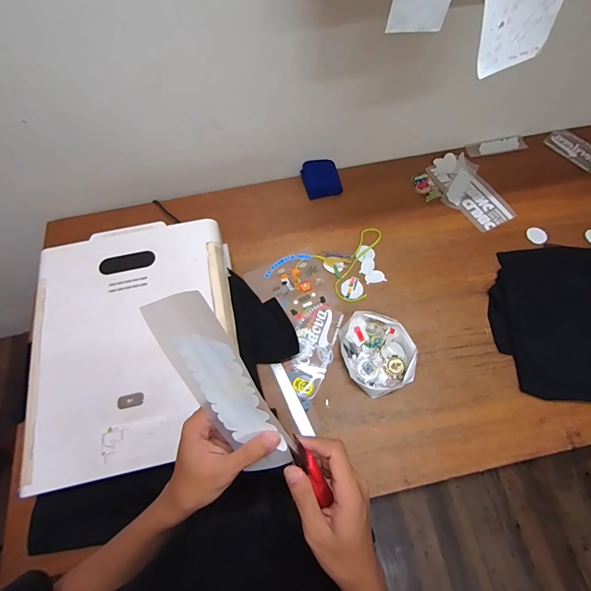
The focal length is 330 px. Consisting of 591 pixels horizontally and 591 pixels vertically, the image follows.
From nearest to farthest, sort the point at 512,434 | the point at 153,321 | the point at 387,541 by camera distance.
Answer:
the point at 153,321 < the point at 512,434 < the point at 387,541

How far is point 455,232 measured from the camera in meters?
0.96

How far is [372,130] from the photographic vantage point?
0.98 m

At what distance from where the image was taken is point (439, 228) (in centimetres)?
96.3

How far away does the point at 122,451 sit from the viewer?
584 millimetres

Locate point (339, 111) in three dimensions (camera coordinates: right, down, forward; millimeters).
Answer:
(128, -534, 948)

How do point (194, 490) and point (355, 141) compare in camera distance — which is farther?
point (355, 141)

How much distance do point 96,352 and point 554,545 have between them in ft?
5.92

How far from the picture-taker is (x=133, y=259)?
73.4 centimetres

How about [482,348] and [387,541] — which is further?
[387,541]

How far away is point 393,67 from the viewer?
33.91 inches

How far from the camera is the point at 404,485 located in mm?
706

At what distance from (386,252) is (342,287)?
17.5 centimetres

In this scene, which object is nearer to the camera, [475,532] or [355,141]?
[355,141]

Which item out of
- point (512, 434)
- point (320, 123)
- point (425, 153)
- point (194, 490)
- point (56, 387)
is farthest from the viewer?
point (425, 153)

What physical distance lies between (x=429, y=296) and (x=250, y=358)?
19.93 inches

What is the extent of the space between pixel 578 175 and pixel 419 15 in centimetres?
96.7

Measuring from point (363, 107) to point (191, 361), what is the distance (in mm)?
930

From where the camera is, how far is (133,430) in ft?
1.95

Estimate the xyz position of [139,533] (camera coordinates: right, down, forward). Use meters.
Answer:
(-0.156, 0.237, 0.326)

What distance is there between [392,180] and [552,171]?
0.52 m

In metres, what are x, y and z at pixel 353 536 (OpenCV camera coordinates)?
(0.051, 0.211, 0.286)

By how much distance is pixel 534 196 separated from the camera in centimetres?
101.3
